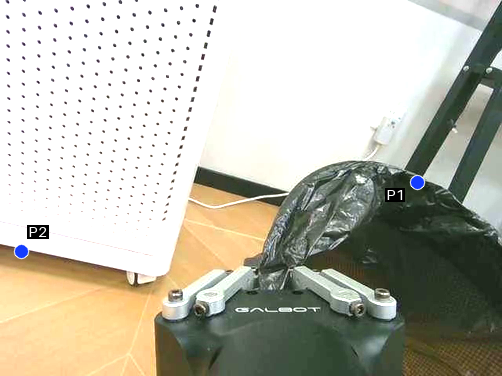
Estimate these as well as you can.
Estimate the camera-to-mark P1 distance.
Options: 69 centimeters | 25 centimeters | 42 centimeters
25 centimeters

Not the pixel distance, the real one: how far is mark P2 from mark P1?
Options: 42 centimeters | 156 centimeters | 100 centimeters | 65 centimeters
65 centimeters

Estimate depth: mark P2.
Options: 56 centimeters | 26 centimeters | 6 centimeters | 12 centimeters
56 centimeters

